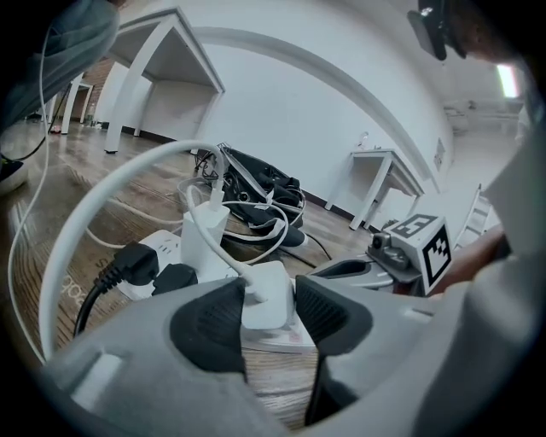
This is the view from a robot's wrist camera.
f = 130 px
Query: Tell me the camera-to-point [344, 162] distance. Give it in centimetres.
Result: 135.5 centimeters.
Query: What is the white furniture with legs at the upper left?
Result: Table
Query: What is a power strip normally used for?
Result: Powering several devices
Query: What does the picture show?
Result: A gripper holds a white plug-in adapter at a power strip on a wooden floor, with cables, a black bag and white tables behind it.
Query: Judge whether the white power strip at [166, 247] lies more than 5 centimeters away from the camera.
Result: Yes.
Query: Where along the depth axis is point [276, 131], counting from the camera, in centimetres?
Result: 119.6 centimeters.
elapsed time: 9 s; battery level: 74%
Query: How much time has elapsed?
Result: The elapsed time is 9 seconds.
